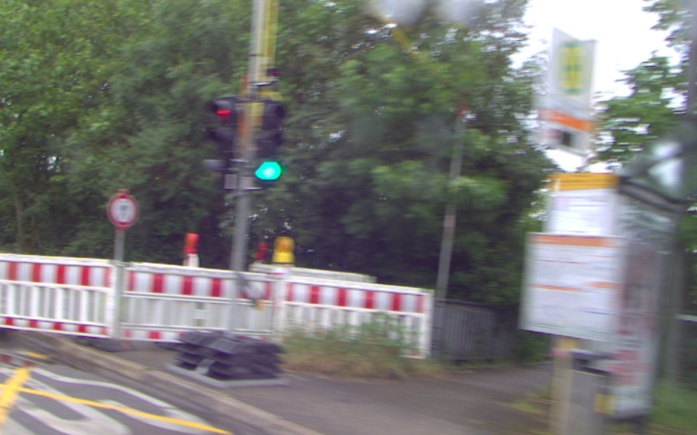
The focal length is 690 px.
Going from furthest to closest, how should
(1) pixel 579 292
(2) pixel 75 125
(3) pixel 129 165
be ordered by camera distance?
(2) pixel 75 125
(3) pixel 129 165
(1) pixel 579 292

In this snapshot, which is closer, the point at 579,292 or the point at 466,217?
the point at 579,292

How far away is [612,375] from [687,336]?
610cm

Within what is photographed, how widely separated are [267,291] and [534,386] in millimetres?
3908

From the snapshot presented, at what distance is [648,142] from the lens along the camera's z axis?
10781 mm

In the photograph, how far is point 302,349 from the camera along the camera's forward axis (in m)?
8.83

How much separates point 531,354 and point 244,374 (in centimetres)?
709

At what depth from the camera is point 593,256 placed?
5.95 meters

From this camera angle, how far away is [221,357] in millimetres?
7310

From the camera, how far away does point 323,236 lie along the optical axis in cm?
1224

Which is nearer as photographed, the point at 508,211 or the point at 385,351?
the point at 385,351

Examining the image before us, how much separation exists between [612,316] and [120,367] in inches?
207

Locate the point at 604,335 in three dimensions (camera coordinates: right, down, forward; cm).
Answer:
(206, 93, 580)

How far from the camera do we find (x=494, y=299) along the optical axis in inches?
456

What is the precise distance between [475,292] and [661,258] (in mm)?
4601

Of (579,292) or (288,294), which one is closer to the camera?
(579,292)

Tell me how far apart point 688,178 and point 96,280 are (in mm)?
8480

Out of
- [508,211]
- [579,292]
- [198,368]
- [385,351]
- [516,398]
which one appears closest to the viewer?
[579,292]

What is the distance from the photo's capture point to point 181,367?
7631 mm

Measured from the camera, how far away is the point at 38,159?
58.7 ft

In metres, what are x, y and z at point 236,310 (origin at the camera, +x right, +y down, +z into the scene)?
(-1.26, 1.01, 7.68)

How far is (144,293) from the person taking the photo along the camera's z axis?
28.8 ft

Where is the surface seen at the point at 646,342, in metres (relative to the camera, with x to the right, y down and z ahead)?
(2.93, 1.21, 7.13)
